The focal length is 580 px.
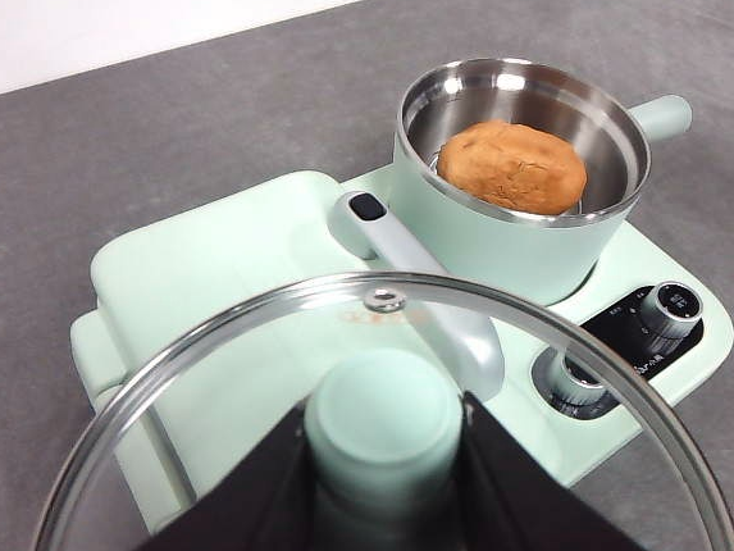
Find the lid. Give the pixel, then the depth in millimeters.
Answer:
(222, 390), 294 millimeters

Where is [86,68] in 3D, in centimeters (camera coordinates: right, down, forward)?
(-28.3, -20.9, 60.1)

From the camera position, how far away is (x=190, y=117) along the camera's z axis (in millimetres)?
565

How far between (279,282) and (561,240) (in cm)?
16.2

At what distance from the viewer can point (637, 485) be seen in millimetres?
365

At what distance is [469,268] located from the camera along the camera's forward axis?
13.83 inches

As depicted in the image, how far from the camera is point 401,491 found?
3.96 inches

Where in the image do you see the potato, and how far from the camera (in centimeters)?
(514,168), 34.5 centimeters

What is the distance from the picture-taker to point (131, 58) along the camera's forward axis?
61.9 cm

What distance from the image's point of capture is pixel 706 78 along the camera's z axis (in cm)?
67.8

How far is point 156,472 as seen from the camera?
284 mm

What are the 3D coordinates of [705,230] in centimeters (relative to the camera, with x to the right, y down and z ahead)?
(30.5, -4.1, 51.8)

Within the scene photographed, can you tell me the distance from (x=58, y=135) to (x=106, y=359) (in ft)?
1.03

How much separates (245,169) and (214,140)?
0.163ft

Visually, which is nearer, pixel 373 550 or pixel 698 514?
pixel 373 550

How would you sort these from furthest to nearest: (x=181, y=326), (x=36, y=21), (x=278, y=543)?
(x=36, y=21), (x=181, y=326), (x=278, y=543)

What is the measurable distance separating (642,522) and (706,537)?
256mm

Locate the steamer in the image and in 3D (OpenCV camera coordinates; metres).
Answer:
[511,242], at (0.081, -0.018, 0.324)

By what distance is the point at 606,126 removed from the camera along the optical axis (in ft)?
1.26

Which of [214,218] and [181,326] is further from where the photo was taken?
[214,218]
